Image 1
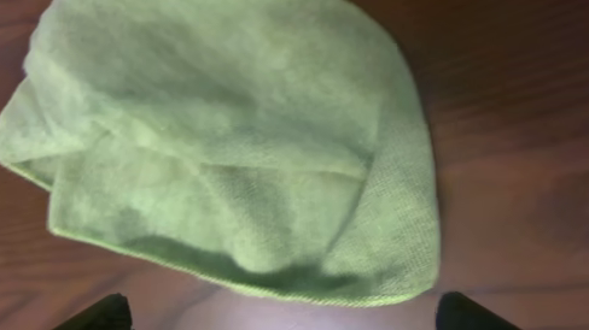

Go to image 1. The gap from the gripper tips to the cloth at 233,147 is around 0.124 m.
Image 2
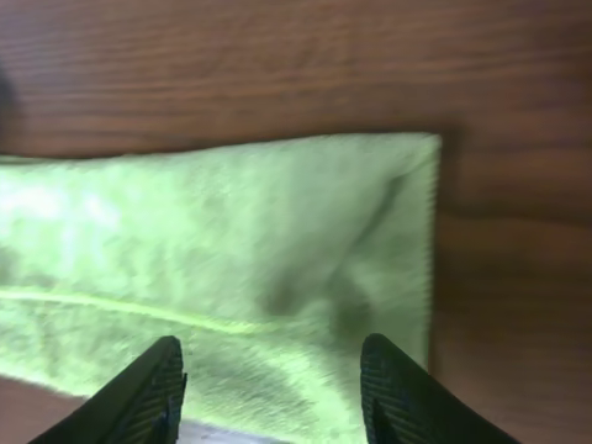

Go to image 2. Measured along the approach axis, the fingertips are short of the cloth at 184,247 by 0.077 m.
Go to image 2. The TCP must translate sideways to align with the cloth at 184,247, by 0.035 m to the left.
